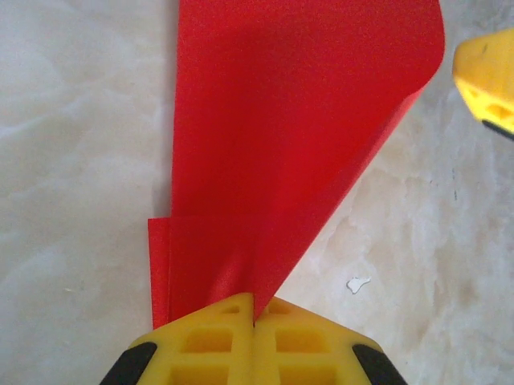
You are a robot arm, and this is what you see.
I want to know the distance between the gripper fingertips and the small white fleck @ (356, 283). Tell me briefly.
Answer: Looks like 6.6 centimeters.
